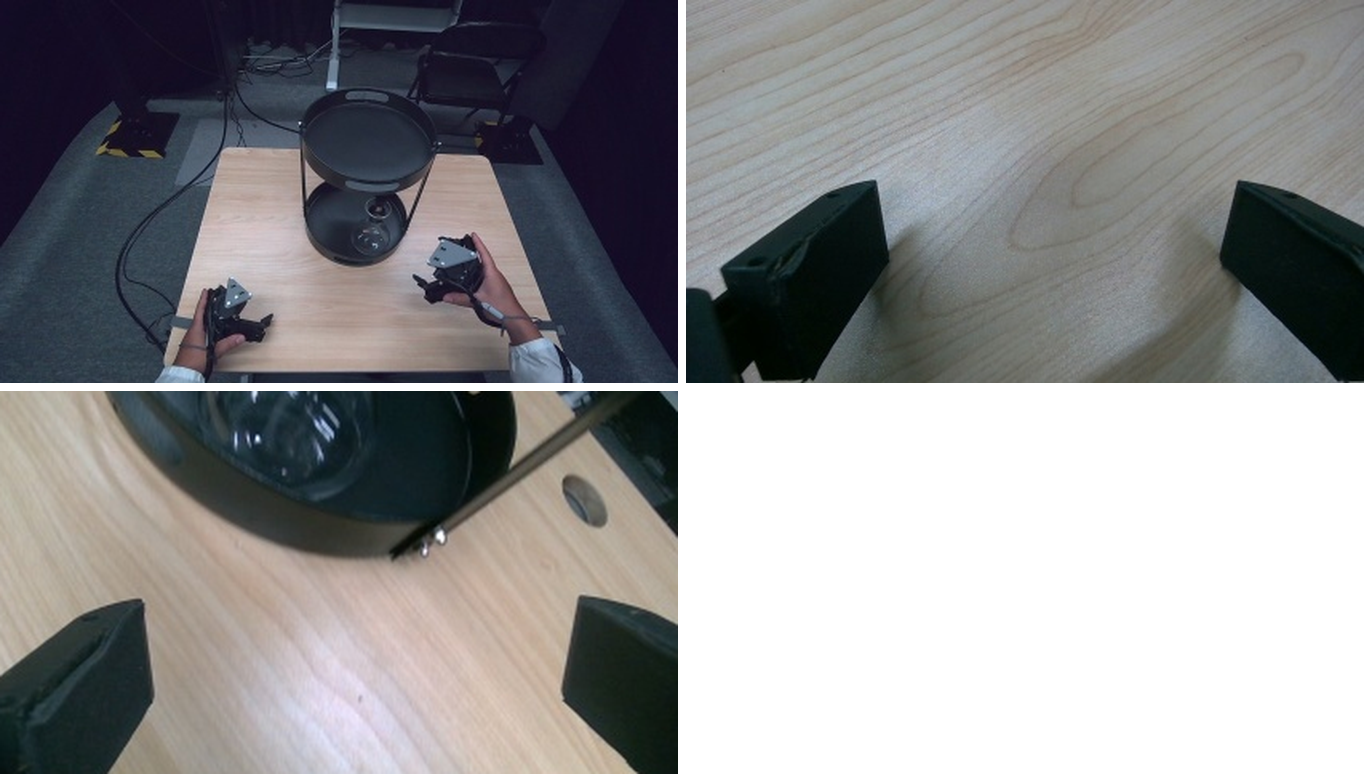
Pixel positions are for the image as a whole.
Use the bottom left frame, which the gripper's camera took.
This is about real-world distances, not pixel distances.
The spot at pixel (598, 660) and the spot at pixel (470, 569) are 198 mm apart.
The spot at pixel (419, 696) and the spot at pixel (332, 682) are 47 mm apart.
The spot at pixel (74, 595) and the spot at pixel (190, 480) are 70 mm apart.
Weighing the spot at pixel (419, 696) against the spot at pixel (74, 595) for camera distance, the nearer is the spot at pixel (74, 595).
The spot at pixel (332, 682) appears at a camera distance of 206 mm.
